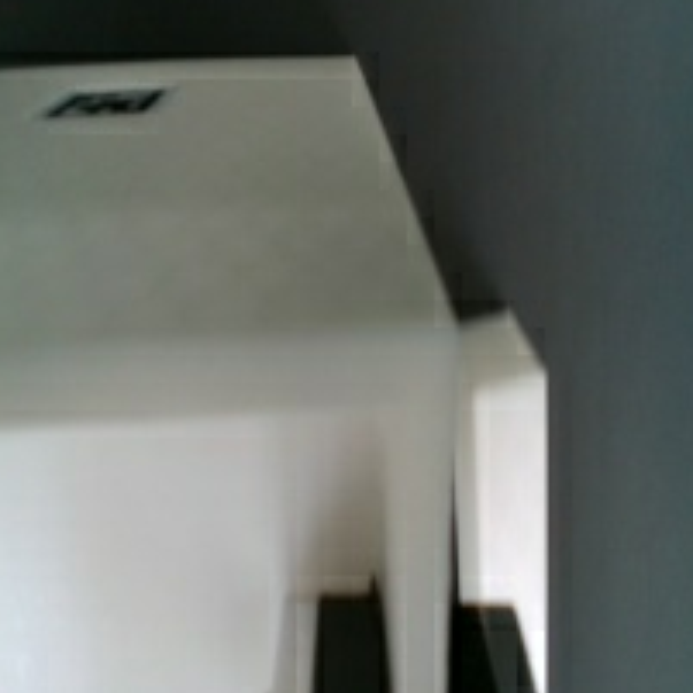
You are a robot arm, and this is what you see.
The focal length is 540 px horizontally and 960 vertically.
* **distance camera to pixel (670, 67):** 17 centimetres.
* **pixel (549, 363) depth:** 18 centimetres.
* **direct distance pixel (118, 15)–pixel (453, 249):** 10 centimetres.
